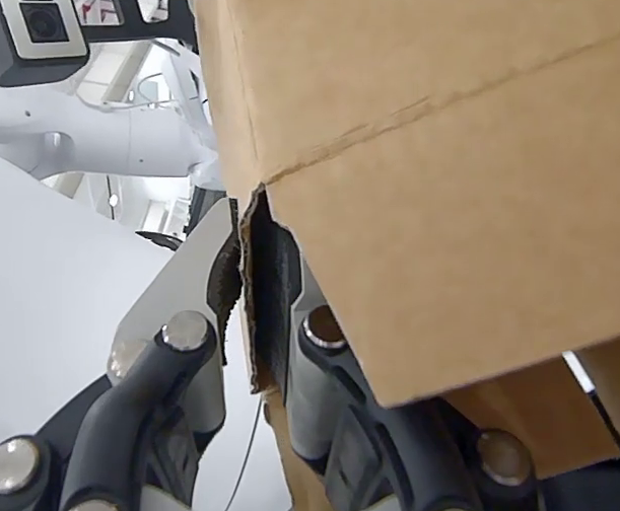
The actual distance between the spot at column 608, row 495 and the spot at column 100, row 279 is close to 28 in.
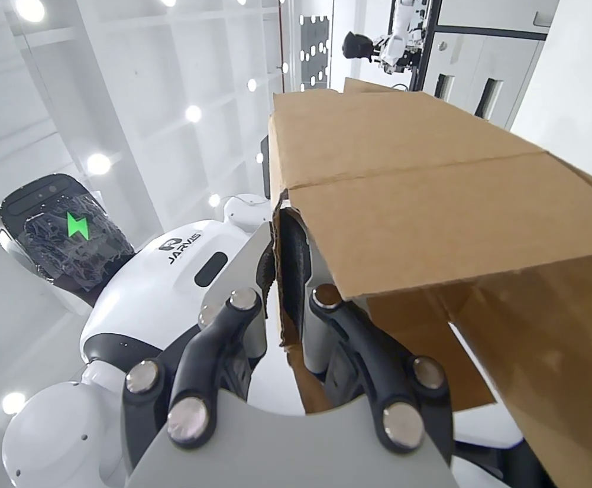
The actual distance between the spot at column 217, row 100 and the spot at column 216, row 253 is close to 232 in.
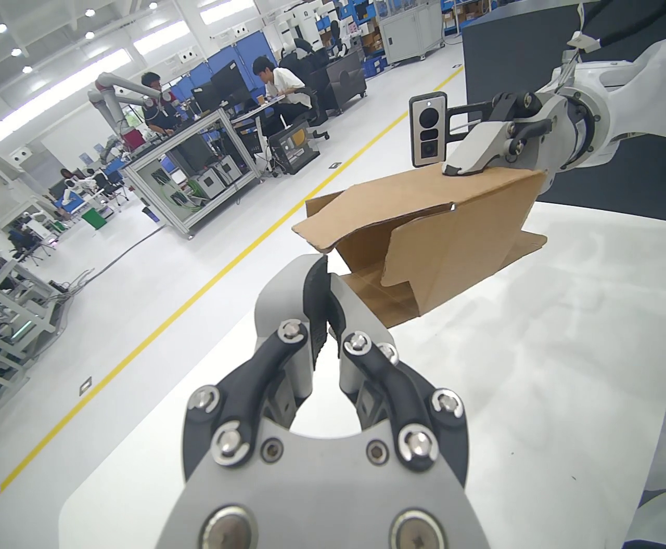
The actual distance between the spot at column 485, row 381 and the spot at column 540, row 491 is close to 4 in.
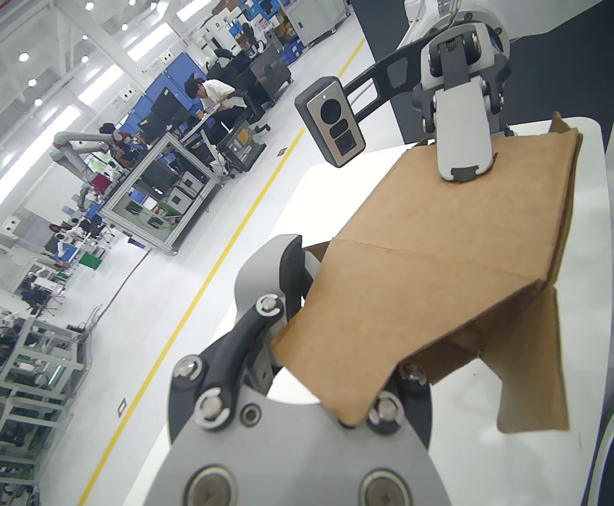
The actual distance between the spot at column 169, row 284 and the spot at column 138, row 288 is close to 35 in.
